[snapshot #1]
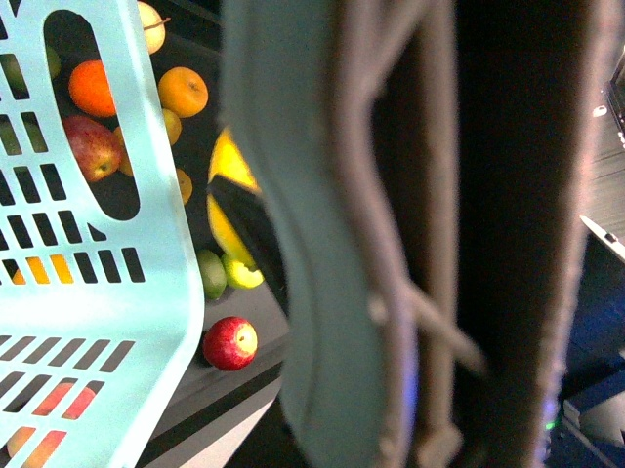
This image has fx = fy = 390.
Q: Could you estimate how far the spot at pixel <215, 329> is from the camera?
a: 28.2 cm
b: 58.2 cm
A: b
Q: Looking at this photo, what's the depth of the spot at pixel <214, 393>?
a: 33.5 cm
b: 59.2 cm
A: b
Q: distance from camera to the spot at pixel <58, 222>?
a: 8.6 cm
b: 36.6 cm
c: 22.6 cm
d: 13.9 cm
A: c
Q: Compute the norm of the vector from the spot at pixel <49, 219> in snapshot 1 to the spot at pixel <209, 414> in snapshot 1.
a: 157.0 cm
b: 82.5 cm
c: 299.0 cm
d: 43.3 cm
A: d
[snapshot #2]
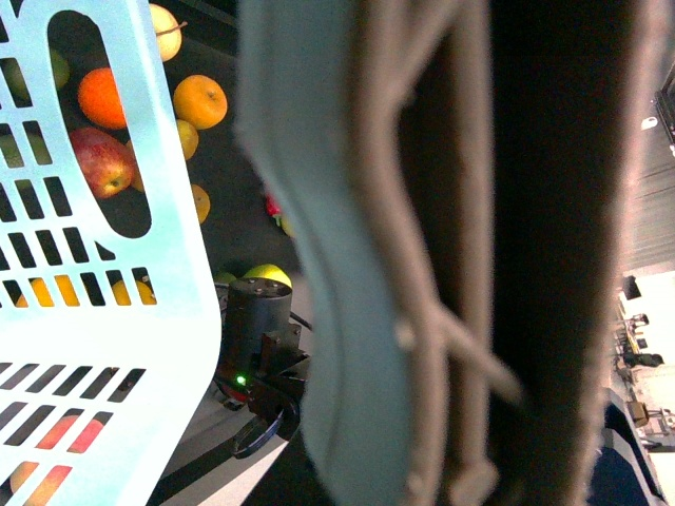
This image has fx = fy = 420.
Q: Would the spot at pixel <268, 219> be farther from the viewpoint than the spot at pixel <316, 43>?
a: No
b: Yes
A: b
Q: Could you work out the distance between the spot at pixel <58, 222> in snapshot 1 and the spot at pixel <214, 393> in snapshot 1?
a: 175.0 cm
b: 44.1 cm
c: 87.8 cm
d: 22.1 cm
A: b
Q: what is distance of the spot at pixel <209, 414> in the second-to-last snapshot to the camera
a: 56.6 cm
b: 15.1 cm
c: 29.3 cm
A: a
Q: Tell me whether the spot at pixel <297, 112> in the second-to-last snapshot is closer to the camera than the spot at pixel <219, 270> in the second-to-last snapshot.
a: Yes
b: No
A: a
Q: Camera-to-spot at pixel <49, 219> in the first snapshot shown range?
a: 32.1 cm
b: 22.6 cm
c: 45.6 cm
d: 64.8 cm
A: b
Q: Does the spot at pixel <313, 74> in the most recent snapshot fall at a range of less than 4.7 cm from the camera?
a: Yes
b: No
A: b
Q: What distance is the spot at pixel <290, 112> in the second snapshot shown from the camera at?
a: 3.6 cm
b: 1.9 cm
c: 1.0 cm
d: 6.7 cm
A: d
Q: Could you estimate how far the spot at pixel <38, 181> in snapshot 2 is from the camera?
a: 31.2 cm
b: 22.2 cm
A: b
